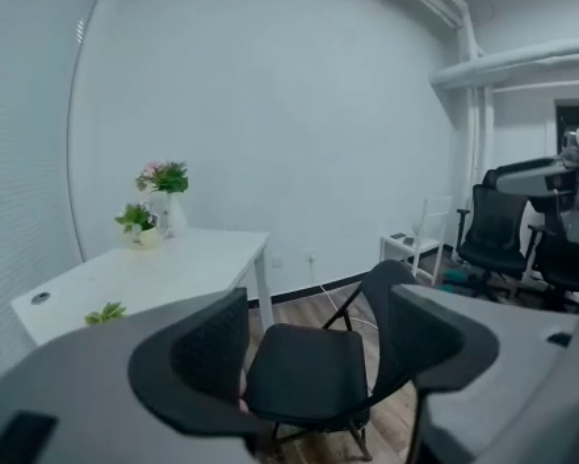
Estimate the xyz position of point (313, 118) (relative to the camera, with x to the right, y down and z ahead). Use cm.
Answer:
(14.6, -75.8, 118.6)

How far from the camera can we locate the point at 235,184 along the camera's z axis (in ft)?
3.937

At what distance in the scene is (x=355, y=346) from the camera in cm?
72.2

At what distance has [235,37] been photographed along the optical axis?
869mm

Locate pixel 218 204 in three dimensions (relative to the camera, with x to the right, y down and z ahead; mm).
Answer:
(-443, -162, 1212)

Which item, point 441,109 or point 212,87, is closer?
point 212,87

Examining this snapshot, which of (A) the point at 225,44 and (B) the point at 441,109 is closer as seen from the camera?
(A) the point at 225,44

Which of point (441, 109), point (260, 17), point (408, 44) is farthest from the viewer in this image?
point (441, 109)

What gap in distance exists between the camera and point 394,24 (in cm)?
103.8

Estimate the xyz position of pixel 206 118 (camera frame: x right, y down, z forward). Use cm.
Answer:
(-50.6, -64.0, 101.9)

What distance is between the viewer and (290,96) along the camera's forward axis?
1098 millimetres

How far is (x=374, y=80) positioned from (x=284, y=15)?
0.863 meters

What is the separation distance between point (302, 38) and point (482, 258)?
1.988 meters

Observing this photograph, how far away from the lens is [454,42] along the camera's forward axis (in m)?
1.154

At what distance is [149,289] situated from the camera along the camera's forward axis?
1.608 feet

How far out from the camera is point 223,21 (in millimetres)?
807

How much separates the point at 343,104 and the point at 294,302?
155.8cm

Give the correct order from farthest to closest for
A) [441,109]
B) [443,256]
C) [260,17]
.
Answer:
[443,256] > [441,109] > [260,17]

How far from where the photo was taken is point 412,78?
4.179ft

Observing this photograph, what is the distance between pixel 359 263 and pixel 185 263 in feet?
4.727

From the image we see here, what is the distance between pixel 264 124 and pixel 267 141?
109mm

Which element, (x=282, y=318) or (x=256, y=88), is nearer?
(x=256, y=88)

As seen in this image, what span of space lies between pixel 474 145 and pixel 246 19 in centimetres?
229.4
